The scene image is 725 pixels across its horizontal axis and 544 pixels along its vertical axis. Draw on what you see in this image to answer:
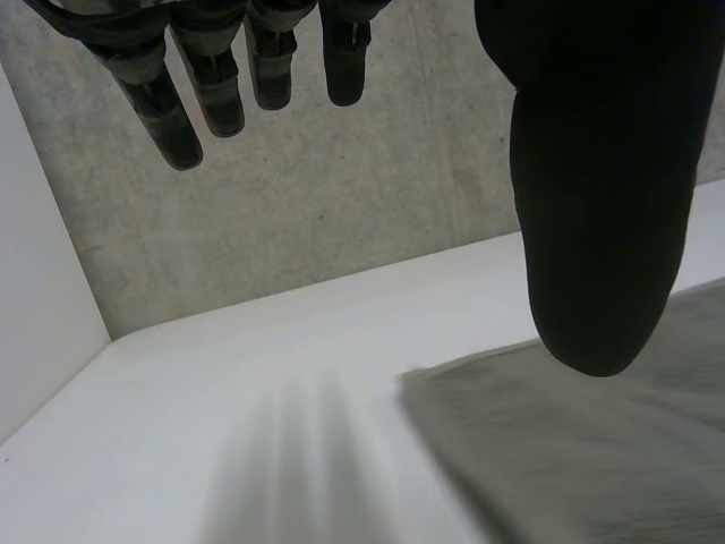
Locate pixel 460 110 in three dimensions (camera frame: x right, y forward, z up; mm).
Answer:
(150, 685, 255)

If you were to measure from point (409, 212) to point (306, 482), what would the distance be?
0.52m

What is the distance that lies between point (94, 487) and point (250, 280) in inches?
16.53

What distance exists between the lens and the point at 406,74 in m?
0.66

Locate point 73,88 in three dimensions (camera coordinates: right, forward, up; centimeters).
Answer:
(-39.6, 60.0, 25.5)

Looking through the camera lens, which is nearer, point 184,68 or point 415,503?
point 415,503

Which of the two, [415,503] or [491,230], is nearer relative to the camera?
[415,503]

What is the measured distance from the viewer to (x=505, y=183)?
2.367 feet

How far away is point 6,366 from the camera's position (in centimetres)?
44.6

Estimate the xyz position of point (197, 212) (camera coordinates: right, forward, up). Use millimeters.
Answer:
(-247, 661, 94)

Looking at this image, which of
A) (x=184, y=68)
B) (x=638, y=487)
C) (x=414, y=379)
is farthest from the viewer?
(x=184, y=68)

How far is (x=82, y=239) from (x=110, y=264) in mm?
52

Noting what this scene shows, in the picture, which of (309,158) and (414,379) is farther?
(309,158)

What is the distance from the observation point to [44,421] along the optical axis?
43.3 centimetres

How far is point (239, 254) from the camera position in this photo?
0.68 m

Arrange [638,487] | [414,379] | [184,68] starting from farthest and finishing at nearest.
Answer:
1. [184,68]
2. [414,379]
3. [638,487]

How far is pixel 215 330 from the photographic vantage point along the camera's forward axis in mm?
590

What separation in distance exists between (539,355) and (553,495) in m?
0.14

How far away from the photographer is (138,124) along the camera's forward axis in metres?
0.62

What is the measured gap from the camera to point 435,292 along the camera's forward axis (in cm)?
53.1

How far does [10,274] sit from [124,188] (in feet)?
0.65

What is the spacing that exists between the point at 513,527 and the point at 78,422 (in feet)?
1.29

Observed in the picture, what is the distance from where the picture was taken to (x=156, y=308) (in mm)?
684
